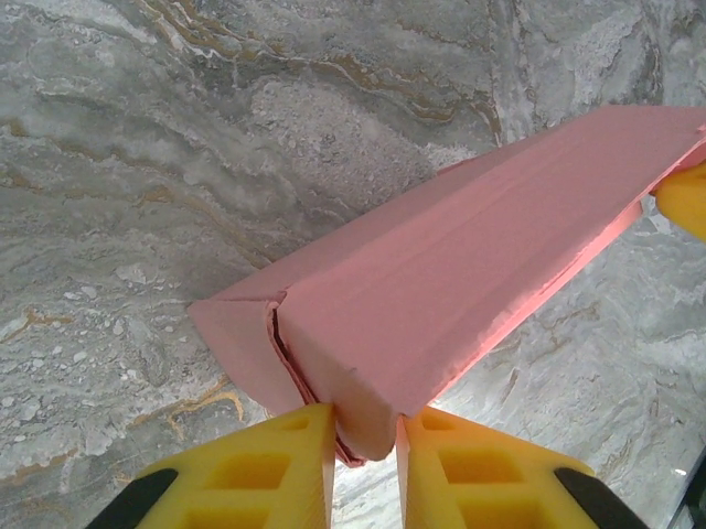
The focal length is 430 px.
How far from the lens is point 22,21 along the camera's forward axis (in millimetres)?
157

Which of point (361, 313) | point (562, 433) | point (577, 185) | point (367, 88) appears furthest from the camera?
point (562, 433)

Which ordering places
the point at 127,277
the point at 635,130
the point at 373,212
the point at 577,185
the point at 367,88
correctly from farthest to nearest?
the point at 367,88, the point at 373,212, the point at 127,277, the point at 635,130, the point at 577,185

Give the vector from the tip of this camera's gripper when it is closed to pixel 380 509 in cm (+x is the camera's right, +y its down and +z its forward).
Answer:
(1.0, 8.8, 12.4)

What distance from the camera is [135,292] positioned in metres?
0.169

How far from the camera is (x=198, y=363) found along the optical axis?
7.05 inches

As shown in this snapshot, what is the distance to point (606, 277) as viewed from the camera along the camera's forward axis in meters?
0.332

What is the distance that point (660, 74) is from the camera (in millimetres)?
404

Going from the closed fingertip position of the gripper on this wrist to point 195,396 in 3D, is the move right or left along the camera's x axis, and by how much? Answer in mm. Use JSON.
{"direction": "left", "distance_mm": 68}

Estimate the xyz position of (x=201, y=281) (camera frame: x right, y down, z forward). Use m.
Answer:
(-0.066, 0.007, 0.182)

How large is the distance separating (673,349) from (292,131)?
37.8 centimetres

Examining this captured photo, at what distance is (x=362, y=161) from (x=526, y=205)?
12.7cm

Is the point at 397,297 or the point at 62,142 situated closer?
the point at 397,297

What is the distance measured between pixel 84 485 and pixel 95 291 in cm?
7.1

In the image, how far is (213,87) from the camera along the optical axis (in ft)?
0.627

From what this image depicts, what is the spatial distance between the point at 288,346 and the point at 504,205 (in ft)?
0.222

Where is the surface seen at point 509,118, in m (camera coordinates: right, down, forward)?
(0.101, -0.099, 0.290)

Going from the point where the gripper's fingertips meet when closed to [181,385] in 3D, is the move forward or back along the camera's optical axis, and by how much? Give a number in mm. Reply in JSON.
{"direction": "forward", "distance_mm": 82}

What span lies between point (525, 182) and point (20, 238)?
17.2 centimetres

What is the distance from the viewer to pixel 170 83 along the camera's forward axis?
0.597ft

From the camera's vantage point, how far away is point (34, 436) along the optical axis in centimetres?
15.0

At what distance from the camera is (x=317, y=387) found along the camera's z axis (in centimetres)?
9.2

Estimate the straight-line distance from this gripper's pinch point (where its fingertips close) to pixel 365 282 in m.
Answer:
0.031

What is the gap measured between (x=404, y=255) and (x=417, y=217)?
17 millimetres

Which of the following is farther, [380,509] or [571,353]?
[571,353]

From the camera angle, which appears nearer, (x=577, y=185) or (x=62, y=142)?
(x=577, y=185)

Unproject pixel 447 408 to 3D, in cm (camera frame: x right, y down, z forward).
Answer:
(5.0, 8.1, 24.4)
